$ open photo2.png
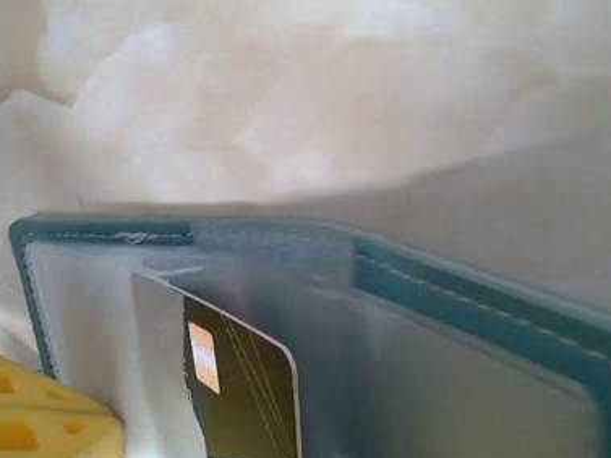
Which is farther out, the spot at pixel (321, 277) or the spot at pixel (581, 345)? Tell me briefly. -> The spot at pixel (321, 277).
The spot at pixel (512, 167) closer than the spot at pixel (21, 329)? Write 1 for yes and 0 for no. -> 1
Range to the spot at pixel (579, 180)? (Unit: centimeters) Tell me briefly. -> 8.4 cm or so.
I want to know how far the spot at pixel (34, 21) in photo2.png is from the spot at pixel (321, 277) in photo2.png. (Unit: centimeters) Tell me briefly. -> My estimate is 8.1 cm.
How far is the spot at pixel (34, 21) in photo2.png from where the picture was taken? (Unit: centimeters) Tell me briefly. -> Looks like 13.1 cm.
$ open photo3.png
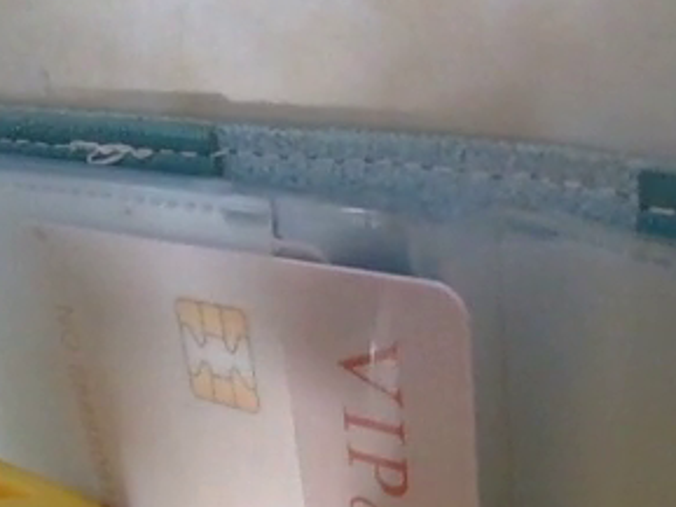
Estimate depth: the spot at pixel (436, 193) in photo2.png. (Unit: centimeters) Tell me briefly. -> 9.6 cm or so.
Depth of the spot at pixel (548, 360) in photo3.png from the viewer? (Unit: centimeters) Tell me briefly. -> 7.7 cm or so.
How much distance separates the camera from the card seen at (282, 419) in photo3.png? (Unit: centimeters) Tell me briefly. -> Around 9.0 cm.
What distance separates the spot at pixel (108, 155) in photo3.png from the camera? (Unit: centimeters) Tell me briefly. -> I'd say 9.8 cm.
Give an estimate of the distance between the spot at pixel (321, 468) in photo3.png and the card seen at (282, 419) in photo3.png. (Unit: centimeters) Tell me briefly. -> 0.6 cm or so.
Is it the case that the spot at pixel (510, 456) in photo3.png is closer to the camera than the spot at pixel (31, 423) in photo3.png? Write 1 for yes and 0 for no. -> 1
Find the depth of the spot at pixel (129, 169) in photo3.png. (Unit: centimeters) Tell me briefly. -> About 9.5 cm from the camera.
